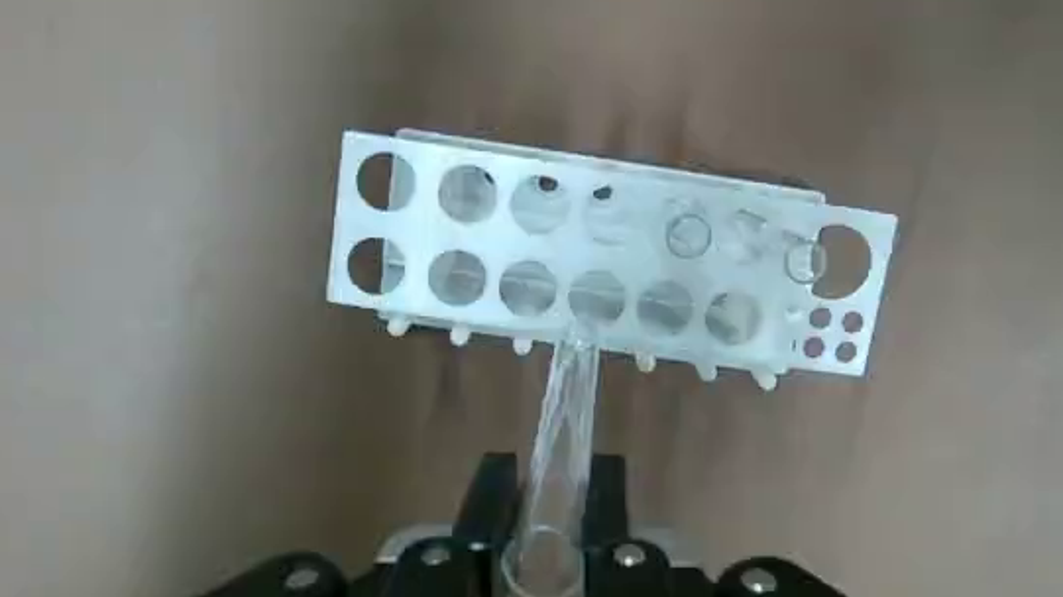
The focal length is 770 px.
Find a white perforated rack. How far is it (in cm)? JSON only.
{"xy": [496, 238], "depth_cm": 29.8}
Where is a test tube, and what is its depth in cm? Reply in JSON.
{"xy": [543, 562], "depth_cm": 12.7}
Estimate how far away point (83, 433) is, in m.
0.407
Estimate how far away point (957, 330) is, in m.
0.413
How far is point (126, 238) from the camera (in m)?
0.390
